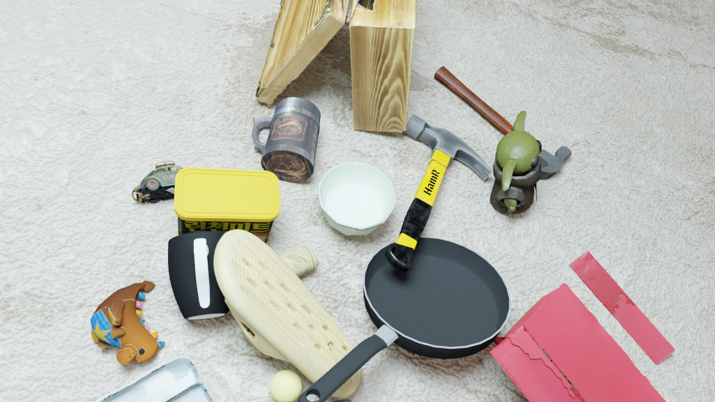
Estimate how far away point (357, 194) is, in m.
0.749
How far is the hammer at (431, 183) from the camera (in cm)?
81.9
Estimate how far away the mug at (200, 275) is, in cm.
63.8
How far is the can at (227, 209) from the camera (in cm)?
69.5
